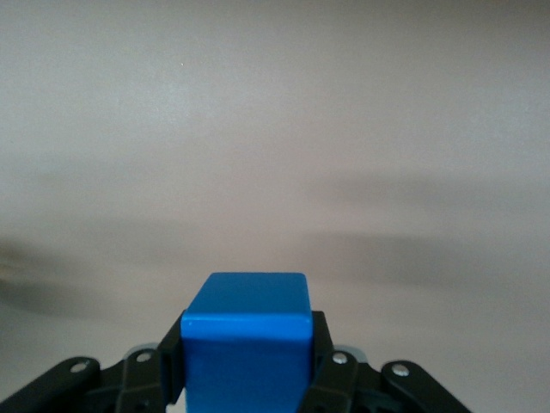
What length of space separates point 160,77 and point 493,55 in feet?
1.115

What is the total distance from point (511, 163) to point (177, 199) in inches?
14.31

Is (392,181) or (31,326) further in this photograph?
(31,326)

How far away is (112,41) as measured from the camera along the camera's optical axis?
35.4 centimetres

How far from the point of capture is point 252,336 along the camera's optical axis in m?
0.125

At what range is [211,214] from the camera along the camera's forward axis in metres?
0.385

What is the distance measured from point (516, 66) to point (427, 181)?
0.135 metres

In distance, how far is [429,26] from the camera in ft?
1.056

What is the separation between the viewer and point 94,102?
1.214 ft

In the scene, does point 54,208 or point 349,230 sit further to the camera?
point 54,208

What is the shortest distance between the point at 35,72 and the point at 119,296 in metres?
0.278

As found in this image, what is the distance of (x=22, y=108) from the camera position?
37.9 cm

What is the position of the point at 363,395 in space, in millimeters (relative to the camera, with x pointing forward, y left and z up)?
(102, -27, -58)

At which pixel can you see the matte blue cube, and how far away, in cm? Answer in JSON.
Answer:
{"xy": [247, 340], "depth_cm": 12.5}

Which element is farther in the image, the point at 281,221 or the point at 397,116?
the point at 281,221

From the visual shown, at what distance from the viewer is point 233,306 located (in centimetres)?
13.3

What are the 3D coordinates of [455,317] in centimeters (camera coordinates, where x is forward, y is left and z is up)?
(38.5, -20.7, -12.8)

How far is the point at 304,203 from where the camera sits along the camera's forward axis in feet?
1.221
